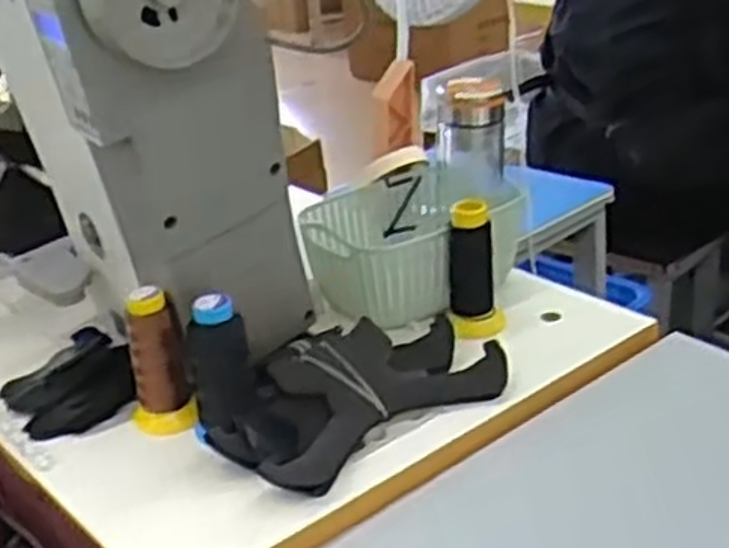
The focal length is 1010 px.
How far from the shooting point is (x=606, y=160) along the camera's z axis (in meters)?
1.696

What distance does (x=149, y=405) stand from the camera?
847 millimetres

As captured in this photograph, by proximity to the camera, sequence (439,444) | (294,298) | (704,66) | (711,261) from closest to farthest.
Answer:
1. (439,444)
2. (294,298)
3. (704,66)
4. (711,261)

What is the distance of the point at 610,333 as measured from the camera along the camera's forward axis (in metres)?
0.939

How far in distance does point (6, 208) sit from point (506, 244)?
577 millimetres

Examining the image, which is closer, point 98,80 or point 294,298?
point 98,80

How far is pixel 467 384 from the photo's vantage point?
0.846 m

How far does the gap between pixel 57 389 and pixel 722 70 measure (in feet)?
3.750

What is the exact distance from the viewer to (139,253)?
32.74 inches

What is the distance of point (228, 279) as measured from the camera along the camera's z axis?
842 millimetres

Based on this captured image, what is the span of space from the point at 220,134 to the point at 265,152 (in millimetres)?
56

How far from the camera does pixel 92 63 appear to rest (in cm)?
70.1

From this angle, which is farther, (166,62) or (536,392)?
(536,392)

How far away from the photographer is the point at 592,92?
5.593 feet

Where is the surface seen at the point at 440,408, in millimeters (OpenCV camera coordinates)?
(64, 113, 845)

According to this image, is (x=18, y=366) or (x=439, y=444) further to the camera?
(x=18, y=366)

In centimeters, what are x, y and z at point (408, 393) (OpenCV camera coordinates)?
(3.7, 9.9, 83.4)

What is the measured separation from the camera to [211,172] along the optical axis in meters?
0.797

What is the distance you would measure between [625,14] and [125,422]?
1.133 m

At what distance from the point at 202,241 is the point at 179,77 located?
0.139m

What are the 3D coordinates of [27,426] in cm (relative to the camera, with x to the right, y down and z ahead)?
(-29.0, 13.2, 86.3)

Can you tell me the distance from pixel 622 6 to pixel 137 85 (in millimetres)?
1127

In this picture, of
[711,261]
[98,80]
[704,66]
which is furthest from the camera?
[711,261]
